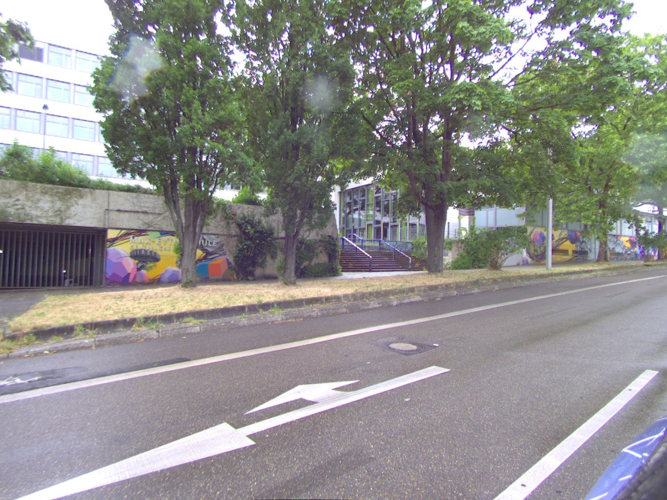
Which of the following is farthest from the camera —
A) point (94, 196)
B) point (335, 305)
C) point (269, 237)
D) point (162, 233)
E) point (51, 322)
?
point (269, 237)

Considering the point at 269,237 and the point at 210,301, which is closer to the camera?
the point at 210,301

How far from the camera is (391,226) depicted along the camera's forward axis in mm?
43862

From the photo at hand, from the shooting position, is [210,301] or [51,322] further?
[210,301]

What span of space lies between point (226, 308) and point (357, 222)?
41.0 metres

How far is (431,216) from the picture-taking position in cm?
1889

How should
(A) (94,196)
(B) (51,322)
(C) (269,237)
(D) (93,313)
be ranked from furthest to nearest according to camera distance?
(C) (269,237) > (A) (94,196) > (D) (93,313) > (B) (51,322)

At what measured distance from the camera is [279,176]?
11894 millimetres

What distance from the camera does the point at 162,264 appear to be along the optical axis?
17.8m

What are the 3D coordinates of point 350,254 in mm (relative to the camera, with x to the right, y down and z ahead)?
(1165, 319, 29427)

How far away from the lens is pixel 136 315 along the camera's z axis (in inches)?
286

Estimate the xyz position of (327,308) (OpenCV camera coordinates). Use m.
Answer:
(-0.16, 1.31, 9.63)

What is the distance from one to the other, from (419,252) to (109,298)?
26.2 meters

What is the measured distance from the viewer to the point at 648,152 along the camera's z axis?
22.0 m

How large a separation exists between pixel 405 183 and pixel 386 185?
9.37 ft

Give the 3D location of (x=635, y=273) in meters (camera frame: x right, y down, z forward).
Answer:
(16.31, 1.23, 23.67)

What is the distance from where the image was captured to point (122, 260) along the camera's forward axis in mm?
16794

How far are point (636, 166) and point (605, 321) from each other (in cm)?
1702

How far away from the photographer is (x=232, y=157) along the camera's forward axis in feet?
37.5

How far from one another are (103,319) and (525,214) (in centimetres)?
2759

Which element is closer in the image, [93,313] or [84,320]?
[84,320]

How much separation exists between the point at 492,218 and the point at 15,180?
34.4 meters

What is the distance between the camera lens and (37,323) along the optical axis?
6623mm
